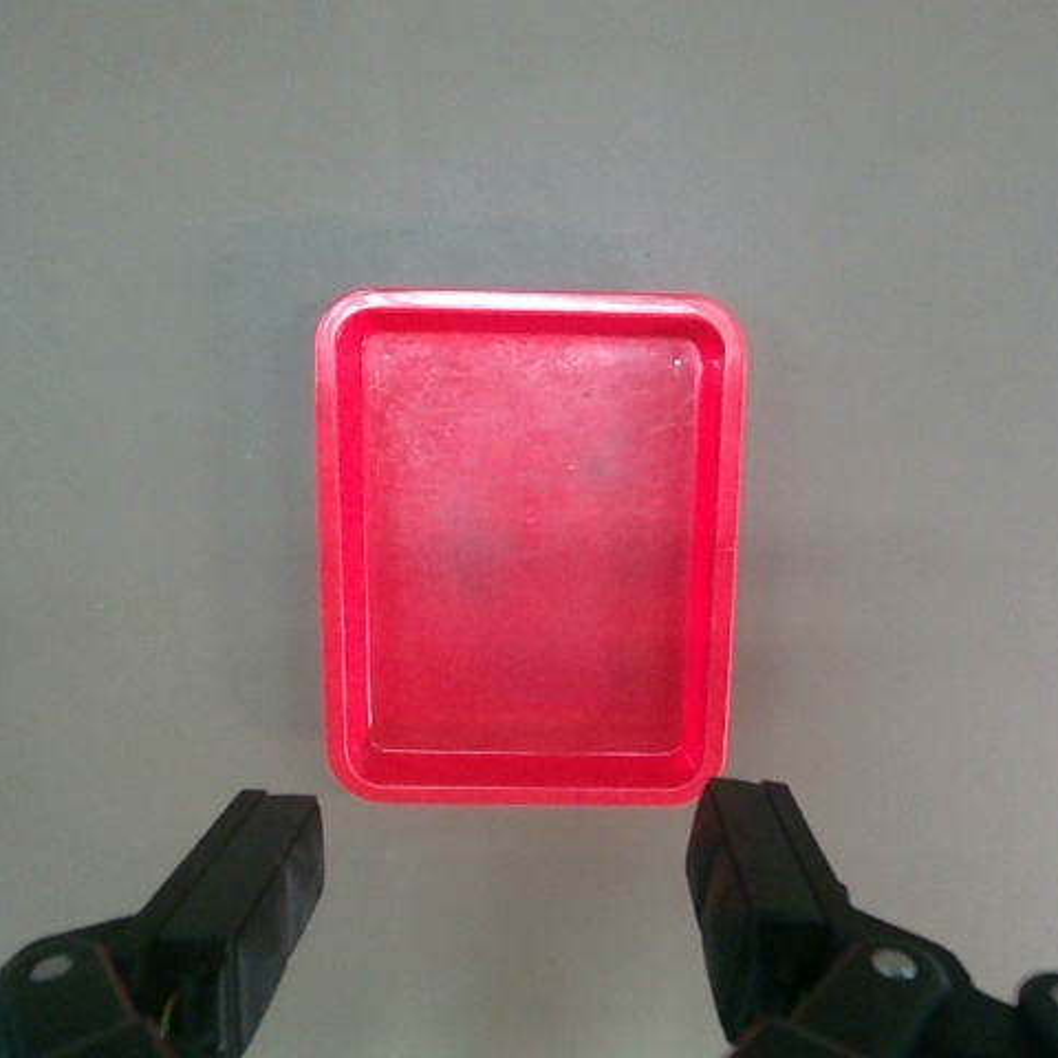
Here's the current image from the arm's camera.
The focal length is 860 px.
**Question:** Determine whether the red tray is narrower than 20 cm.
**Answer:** No

